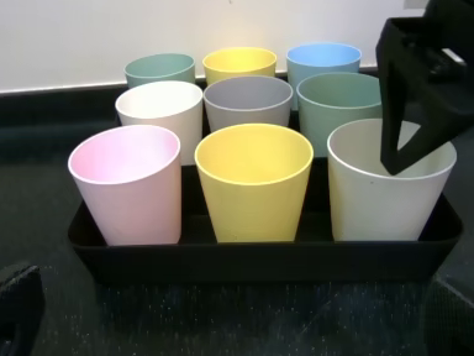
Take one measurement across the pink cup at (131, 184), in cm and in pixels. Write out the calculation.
Actual span ≈ 7.0 cm
Endpoints: (78, 186), (181, 183)
Span in the image = √((181 − 78)² + (186 − 183)²) = 103 px
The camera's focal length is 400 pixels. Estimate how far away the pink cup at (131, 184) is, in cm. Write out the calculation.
Distance from the camera = focal length × actual span ÷ span in the image = 400 × 7.0 ÷ 103 = 27.2 cm
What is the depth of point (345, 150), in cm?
29.5
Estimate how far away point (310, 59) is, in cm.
44.9
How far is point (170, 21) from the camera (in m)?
0.494
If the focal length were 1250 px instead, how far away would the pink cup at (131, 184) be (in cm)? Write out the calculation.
Distance from the camera = focal length × actual span ÷ span in the image = 1250 × 7.0 ÷ 103 = 85.0 cm
